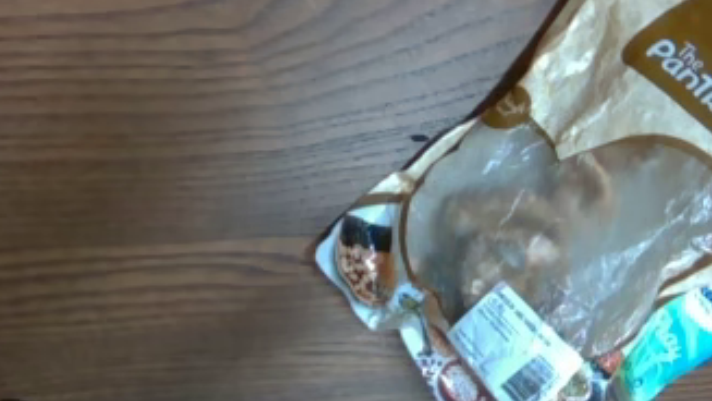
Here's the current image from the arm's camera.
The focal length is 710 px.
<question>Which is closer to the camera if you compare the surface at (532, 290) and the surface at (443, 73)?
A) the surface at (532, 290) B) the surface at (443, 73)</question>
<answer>A</answer>
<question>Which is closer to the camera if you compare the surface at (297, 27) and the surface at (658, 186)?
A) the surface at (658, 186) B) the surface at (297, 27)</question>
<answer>A</answer>
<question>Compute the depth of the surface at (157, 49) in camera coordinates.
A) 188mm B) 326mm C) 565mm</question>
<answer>B</answer>
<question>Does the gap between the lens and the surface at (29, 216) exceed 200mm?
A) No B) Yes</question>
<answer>B</answer>
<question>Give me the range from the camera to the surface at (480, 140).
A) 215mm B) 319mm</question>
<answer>B</answer>
